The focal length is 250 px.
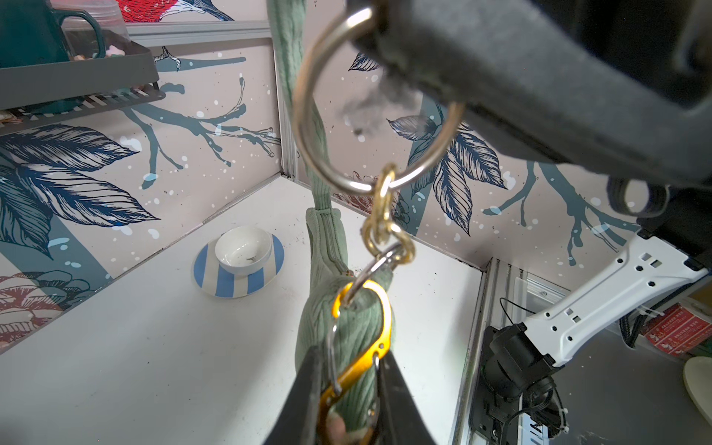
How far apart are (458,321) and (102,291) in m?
0.769

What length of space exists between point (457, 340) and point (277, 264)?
1.423 ft

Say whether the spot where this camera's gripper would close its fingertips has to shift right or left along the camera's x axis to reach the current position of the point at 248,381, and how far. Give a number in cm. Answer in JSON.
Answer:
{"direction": "left", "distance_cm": 17.9}

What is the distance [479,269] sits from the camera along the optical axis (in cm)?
72.8

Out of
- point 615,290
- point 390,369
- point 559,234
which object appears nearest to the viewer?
point 390,369

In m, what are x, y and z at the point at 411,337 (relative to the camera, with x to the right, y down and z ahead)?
(0.125, 0.235, 0.521)

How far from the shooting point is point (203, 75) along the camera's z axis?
0.605 m

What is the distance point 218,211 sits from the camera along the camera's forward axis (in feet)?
2.575

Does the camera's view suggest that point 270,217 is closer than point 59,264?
No

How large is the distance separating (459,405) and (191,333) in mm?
512

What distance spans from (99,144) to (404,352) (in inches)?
28.18

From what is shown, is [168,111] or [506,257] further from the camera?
[506,257]

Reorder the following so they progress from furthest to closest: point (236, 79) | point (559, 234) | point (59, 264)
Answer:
point (236, 79)
point (559, 234)
point (59, 264)

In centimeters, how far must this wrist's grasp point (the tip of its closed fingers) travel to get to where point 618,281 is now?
40.7

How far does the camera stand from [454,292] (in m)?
0.612

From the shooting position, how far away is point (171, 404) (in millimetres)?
400

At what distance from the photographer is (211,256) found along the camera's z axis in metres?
0.608

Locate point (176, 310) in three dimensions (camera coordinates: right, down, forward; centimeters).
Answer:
(-35.8, 17.9, 51.1)

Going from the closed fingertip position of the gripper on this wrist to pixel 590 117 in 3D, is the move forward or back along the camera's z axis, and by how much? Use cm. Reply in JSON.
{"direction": "back", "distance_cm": 5.2}

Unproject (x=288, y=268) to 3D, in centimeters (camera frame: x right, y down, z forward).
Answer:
(-15.5, 11.7, 61.5)

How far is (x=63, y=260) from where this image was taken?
1.630 ft

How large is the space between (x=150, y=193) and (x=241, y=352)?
0.427 m

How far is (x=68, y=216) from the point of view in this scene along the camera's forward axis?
486 mm

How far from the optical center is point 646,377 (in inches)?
19.66

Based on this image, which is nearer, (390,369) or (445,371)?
(390,369)

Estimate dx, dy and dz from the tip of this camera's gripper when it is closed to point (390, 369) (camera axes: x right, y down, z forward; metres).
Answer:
(0.011, -0.008, -0.021)

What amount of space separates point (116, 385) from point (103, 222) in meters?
0.316
